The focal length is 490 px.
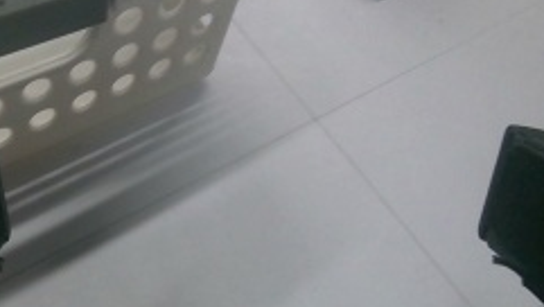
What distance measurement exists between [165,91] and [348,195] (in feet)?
0.262

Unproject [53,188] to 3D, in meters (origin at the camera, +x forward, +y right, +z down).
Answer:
(0.159, -0.075, 0.012)

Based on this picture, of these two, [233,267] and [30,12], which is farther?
[233,267]

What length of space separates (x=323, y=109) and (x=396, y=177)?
0.040 meters

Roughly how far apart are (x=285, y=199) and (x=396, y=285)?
0.049 metres

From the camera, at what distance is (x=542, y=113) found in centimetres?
24.1

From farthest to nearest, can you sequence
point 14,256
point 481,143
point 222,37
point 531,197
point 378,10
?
point 378,10 → point 481,143 → point 222,37 → point 14,256 → point 531,197

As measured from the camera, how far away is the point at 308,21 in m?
0.235

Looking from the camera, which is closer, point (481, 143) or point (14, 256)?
point (14, 256)

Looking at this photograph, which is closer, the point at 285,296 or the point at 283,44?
the point at 285,296

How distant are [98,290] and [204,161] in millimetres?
61

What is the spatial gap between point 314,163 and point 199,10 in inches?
2.90

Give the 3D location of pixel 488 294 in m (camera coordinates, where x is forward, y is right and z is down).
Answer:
(0.184, 0.077, 0.051)

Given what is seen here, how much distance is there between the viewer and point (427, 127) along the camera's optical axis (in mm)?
218

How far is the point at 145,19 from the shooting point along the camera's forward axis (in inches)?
5.54

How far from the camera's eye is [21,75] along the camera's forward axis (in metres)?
0.123

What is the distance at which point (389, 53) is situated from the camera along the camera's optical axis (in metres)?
0.237

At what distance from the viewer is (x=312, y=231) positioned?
17.7 cm

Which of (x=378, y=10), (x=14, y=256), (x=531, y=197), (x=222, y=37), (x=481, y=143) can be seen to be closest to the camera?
(x=531, y=197)

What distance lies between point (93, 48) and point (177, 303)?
82 mm

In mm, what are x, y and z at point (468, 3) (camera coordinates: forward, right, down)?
(270, 99, -76)

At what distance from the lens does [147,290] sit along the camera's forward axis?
150 millimetres

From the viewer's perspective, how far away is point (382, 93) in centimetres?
22.2
